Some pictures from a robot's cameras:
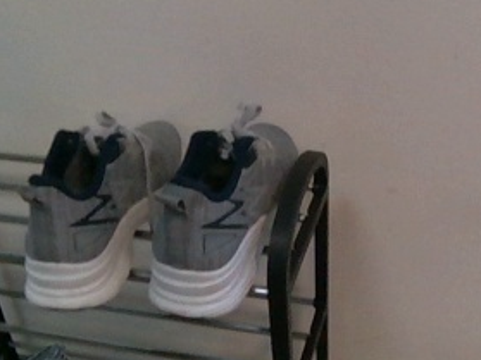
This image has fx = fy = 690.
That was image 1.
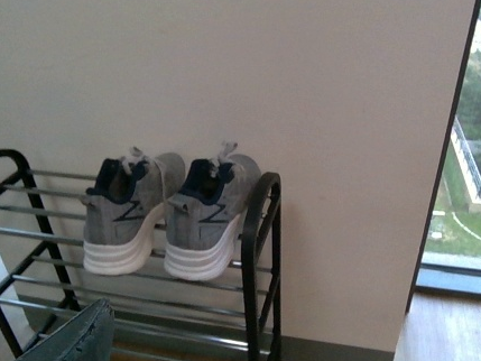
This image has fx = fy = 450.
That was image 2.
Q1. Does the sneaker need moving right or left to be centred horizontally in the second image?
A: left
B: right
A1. B: right

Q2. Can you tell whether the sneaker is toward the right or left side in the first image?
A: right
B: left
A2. B: left

